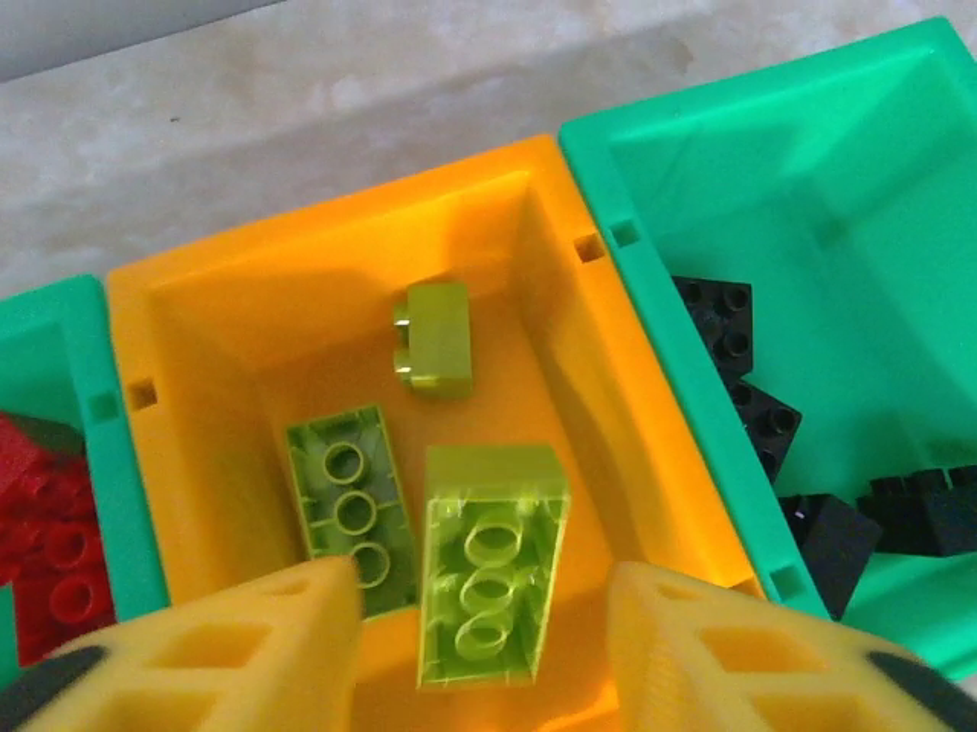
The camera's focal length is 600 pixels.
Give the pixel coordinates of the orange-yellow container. (x=199, y=307)
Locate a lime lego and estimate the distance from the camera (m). (x=489, y=587), 0.132 m
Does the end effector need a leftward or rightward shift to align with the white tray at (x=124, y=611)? I don't see any white tray in this image.
